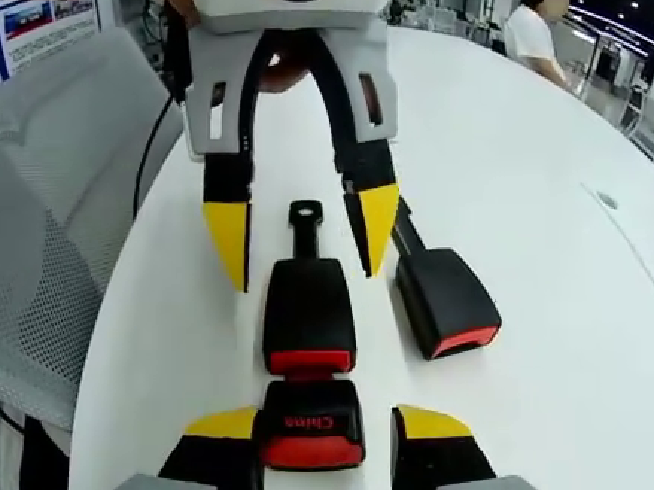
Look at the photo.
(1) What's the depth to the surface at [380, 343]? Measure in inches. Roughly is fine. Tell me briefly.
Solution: The distance from the camera to the surface at [380, 343] is 8 inches.
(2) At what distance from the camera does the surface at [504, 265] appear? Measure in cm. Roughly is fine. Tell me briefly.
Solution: The distance from the camera to the surface at [504, 265] is 25 centimetres.
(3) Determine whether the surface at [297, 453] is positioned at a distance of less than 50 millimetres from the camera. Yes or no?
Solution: No
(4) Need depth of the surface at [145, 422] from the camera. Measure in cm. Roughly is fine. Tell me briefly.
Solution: The distance between the lens and the surface at [145, 422] is 15 centimetres.
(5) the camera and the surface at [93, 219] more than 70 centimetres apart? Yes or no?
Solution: No
